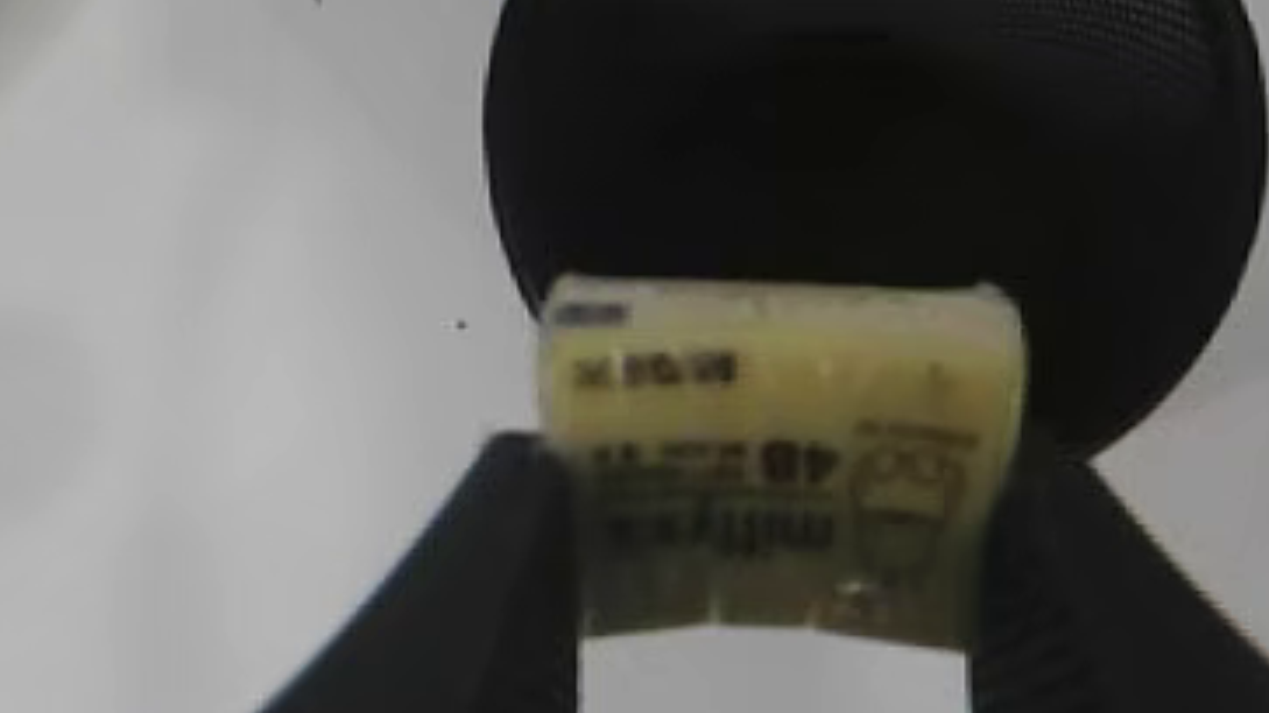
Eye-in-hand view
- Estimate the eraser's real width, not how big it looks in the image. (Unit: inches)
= 1.1
